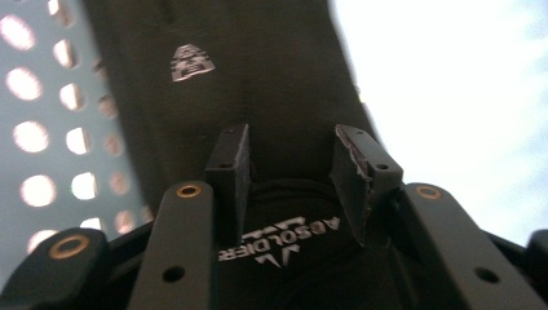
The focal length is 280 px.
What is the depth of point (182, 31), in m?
0.098
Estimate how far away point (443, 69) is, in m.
0.125
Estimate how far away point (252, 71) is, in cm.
10.1
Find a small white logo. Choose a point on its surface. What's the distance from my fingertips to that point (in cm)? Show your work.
Where the fingertips would meet: pixel (299, 160), depth ≈ 11.2 cm
Small white logo: pixel (190, 62), depth ≈ 9.9 cm
Forward = object depth − fingertip depth = 9.9 − 11.2 = -1.3 cm
Right of the fingertips ≈ -3.9 cm
Down from the fingertips ≈ -3.5 cm
Straight-line distance = √(forward² + right² + down²) = √((-1.3)² + (-3.9)² + (-3.5)²) = 5.4 cm
